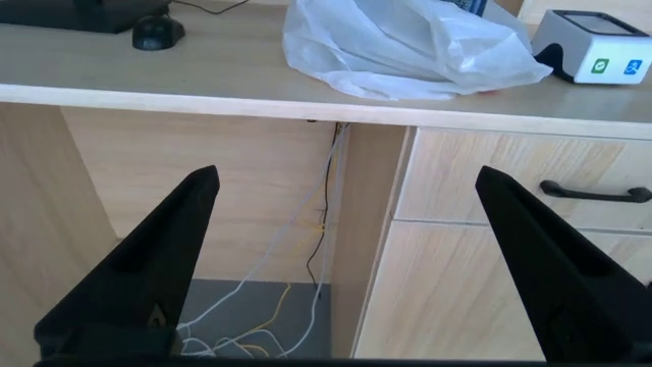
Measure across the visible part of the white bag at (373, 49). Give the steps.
Physical size ≈ 24.6 cm
Edge pixels: (284, 49), (530, 49)
Apparent size = 530 − 284 = 246 px
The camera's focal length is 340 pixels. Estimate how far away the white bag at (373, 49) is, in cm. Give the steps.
Depth = focal length × physical size ÷ apparent size = 340 × 24.6 ÷ 246 = 34.0 cm
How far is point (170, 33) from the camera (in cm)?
43.6
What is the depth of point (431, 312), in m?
0.541
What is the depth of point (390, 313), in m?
0.541
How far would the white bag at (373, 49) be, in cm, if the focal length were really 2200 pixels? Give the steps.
Depth = focal length × physical size ÷ apparent size = 2200 × 24.6 ÷ 246 = 220.0 cm
